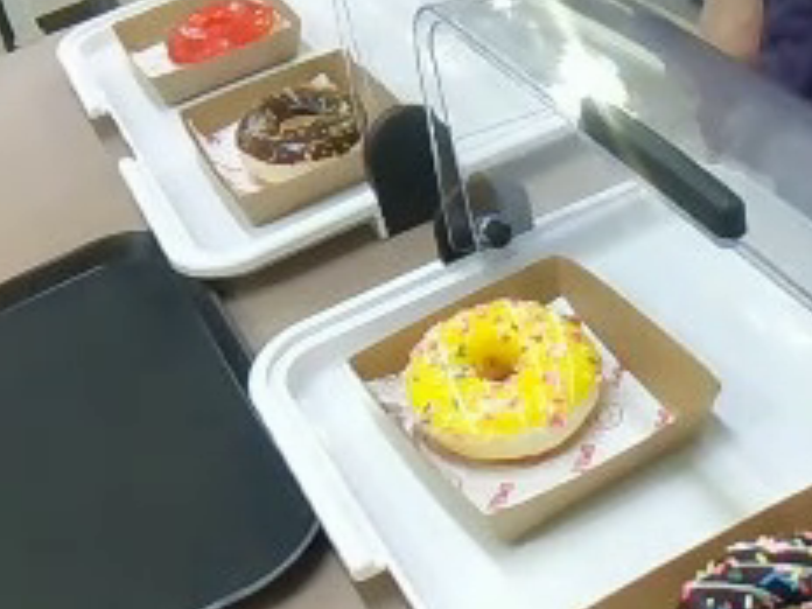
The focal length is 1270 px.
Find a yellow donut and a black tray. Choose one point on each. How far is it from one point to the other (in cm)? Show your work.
Yellow donut: at (505, 376), depth ≈ 60.9 cm
Black tray: at (54, 488), depth ≈ 63.2 cm
Difference across the image ≈ 24.6 cm
Depth difference = 63.2 − 60.9 = 2.3 cm
Straight-line distance = √(difference across the image² + depth difference²) = √(24.6² + 2.3²) = 24.7 cm
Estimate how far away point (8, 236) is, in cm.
83.2
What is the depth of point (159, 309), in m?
0.74
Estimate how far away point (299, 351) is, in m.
0.65
